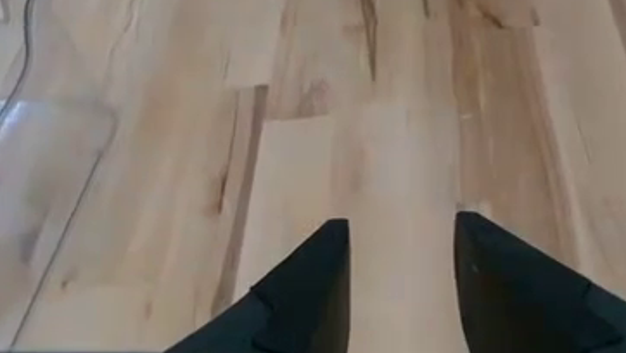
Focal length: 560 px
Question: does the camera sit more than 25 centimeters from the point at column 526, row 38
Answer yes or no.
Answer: yes

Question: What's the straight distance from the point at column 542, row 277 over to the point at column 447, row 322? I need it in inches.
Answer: approx. 7.9 inches

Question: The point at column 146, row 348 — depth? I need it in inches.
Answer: approx. 11.8 inches

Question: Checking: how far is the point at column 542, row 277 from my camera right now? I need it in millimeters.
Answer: approx. 75 millimeters

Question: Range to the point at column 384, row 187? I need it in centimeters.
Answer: approx. 31.4 centimeters

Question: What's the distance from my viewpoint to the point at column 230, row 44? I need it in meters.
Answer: approx. 0.411 meters

